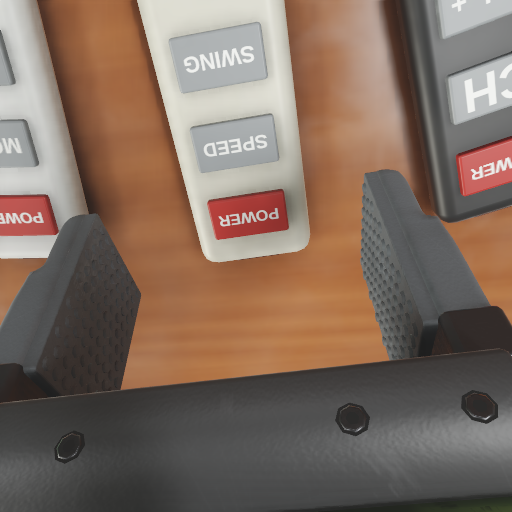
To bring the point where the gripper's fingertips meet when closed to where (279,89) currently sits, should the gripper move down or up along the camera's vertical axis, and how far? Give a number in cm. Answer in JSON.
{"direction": "up", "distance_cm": 5.6}

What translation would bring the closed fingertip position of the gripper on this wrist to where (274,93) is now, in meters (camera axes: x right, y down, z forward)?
(0.012, -0.054, 0.019)

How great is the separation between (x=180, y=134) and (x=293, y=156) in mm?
45

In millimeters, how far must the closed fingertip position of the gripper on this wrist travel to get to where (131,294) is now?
41

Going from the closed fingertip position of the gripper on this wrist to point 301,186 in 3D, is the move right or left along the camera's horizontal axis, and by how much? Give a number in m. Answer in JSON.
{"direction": "right", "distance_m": 0.024}

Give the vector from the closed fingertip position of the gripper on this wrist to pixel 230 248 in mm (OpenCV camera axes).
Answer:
(-6, 2, 51)

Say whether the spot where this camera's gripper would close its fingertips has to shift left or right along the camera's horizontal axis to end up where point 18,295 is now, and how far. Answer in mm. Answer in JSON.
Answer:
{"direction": "left", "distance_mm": 52}

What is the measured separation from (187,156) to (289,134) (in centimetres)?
4.1

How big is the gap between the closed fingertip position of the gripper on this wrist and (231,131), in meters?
0.048

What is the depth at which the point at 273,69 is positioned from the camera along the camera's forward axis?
0.481 ft

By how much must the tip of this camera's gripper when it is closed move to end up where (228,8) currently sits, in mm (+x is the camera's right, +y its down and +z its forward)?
(-4, -77, 6)

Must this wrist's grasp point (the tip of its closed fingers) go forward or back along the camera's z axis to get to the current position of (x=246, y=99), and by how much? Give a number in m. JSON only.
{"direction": "forward", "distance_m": 0.020}

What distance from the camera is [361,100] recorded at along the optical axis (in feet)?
0.553

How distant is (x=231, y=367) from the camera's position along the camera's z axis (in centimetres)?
24.2

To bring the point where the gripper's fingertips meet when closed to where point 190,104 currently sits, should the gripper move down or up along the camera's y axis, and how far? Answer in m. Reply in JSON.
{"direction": "up", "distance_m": 0.051}

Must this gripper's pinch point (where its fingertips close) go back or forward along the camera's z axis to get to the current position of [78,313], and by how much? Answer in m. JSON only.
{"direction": "back", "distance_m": 0.029}

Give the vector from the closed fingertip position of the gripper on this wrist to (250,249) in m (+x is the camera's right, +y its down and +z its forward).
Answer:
(0.003, 0.002, 0.051)

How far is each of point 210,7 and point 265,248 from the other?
9.3cm

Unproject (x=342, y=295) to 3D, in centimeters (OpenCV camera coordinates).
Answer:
(4.5, 2.1, 21.6)

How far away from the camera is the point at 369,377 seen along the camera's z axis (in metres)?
0.064
